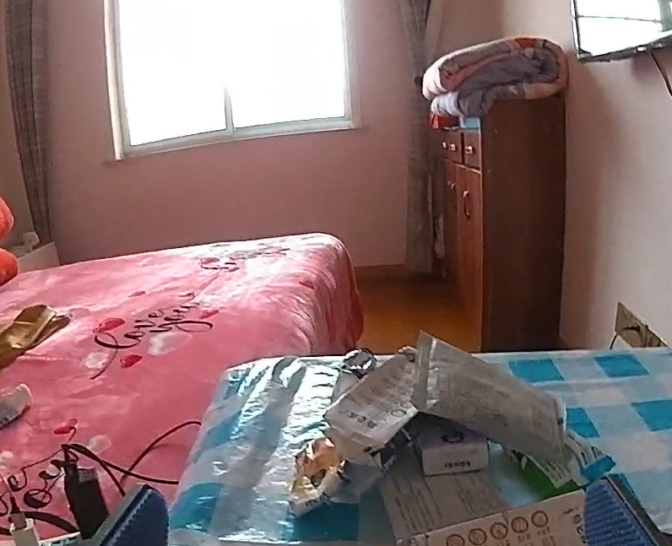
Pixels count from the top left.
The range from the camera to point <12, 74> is 257.4 cm.
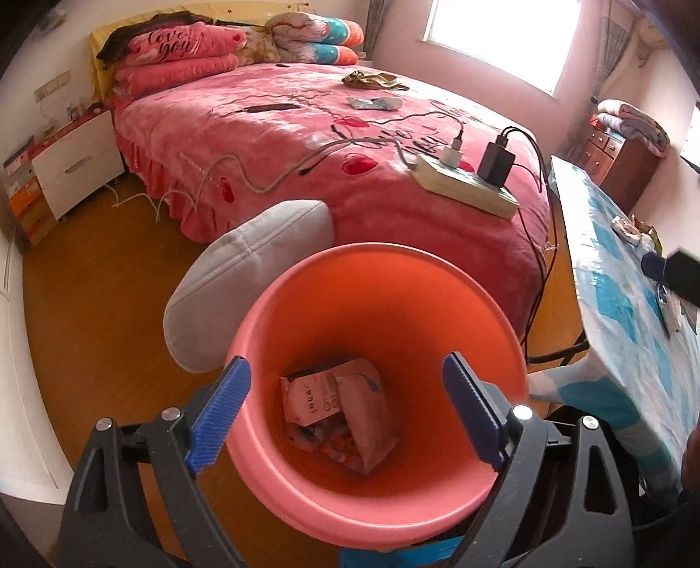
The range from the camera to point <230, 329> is 24.7 cm.
